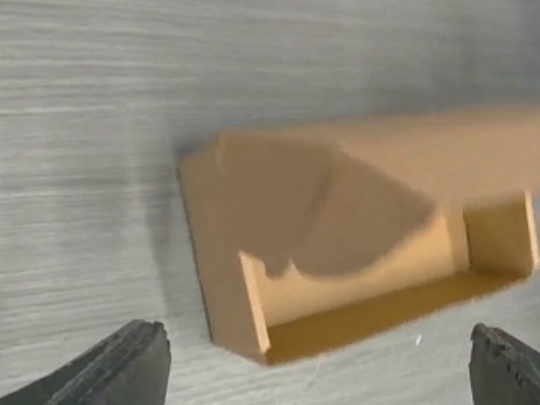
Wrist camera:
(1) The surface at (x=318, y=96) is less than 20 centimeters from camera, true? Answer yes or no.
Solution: No
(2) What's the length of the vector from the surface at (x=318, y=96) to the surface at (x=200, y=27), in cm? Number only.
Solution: 7.2
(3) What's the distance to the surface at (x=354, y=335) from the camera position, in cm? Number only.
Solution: 30.7
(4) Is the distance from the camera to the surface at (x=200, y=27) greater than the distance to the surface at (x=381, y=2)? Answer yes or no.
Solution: No
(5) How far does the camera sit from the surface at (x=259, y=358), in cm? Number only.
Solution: 27.9
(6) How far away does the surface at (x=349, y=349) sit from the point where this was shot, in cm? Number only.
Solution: 35.3
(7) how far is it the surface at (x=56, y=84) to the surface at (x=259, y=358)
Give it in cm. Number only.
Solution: 14.9
